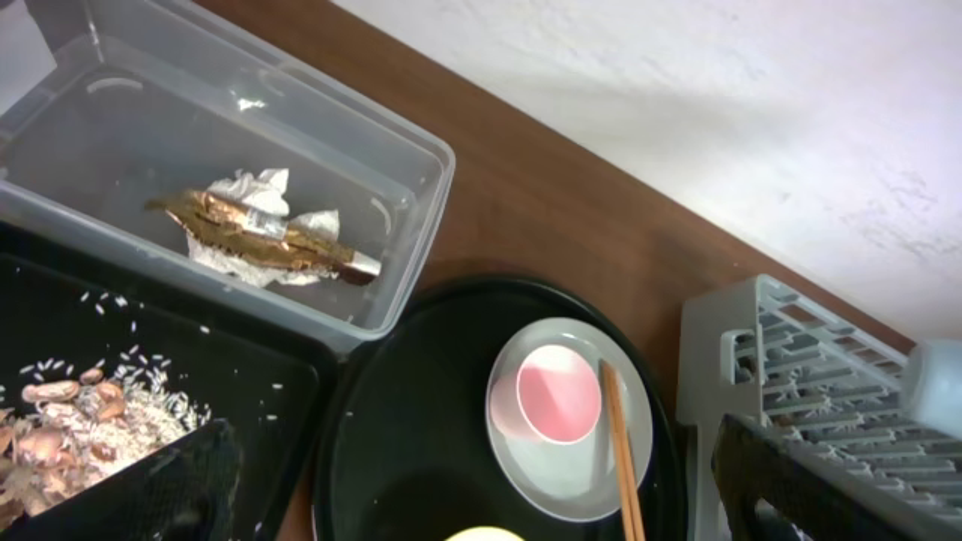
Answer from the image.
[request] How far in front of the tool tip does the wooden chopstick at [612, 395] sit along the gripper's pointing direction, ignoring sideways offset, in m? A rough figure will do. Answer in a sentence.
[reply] Ignoring sideways offset, the wooden chopstick at [612, 395] is ahead of the fingertips along the tool axis by 0.32 metres.
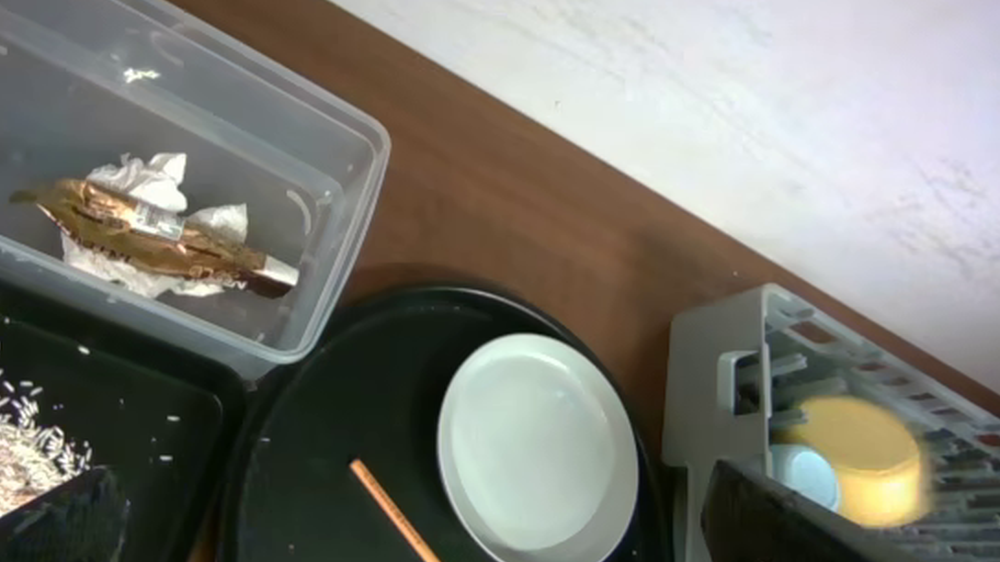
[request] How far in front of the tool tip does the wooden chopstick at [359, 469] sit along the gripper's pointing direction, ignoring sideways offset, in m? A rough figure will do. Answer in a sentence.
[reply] Ignoring sideways offset, the wooden chopstick at [359, 469] is ahead of the fingertips along the tool axis by 0.25 metres.
